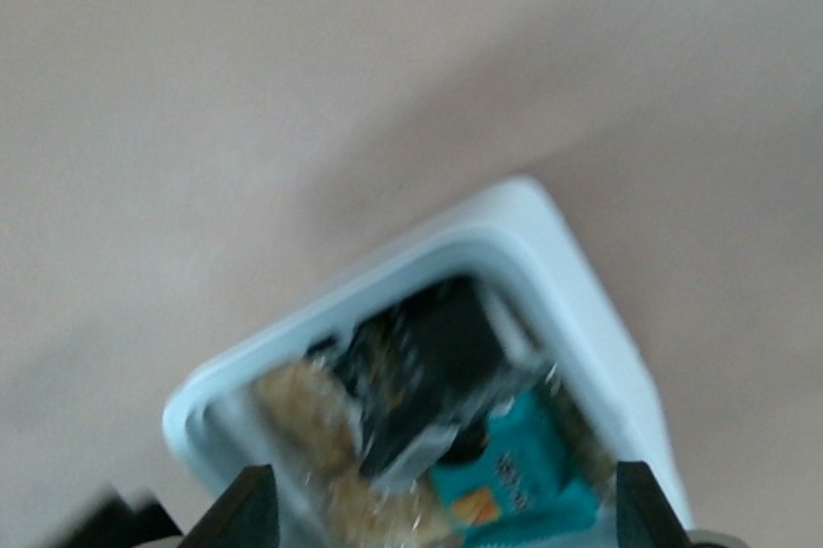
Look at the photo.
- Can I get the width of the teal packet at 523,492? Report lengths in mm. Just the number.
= 52
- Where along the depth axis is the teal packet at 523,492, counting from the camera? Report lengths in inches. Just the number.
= 8.8
